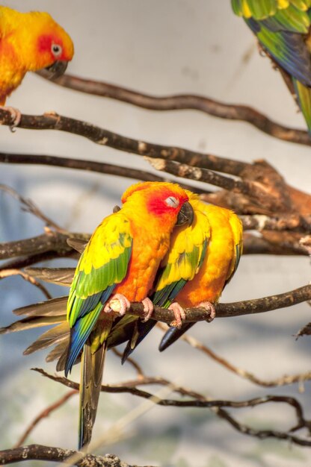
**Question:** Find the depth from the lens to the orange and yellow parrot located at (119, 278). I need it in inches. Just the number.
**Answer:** 40.2

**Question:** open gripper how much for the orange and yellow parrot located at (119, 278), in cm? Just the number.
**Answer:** 7.7

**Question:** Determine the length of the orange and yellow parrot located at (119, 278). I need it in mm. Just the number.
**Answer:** 280

